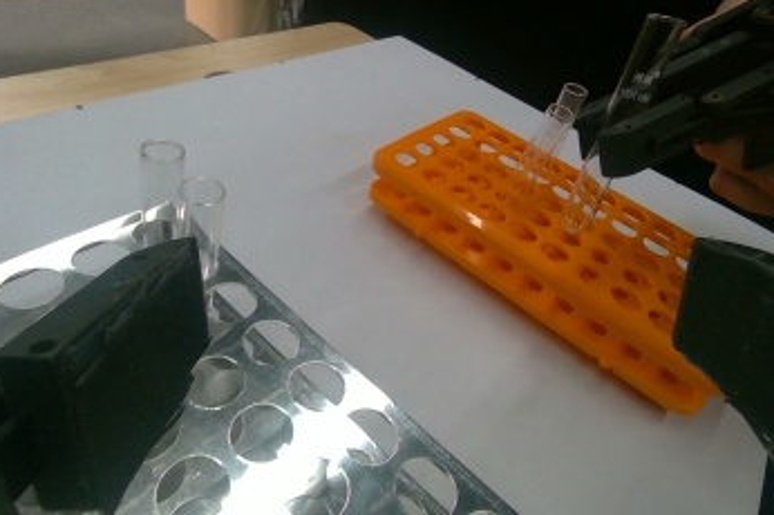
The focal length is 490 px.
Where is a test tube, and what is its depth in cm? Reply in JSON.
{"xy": [159, 151], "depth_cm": 17.2}
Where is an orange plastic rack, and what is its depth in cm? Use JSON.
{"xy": [596, 281], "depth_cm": 27.2}
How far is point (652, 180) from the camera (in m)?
0.478
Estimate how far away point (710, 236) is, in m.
0.422
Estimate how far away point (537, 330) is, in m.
0.301
